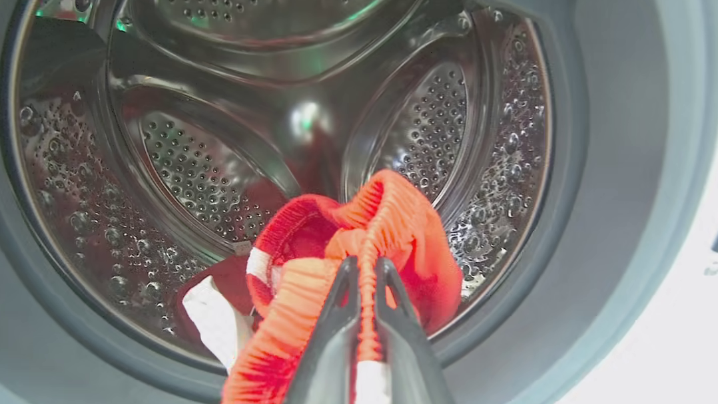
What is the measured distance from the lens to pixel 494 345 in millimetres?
175

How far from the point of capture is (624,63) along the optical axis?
0.12 meters

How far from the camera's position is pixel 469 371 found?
177 mm

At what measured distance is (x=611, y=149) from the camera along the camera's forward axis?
5.04 inches

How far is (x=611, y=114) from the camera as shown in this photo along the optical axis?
0.12 metres

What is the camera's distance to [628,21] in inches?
4.35

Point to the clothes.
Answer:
[402, 222]

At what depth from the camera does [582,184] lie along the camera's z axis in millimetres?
142

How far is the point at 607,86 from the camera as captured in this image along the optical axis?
0.12m
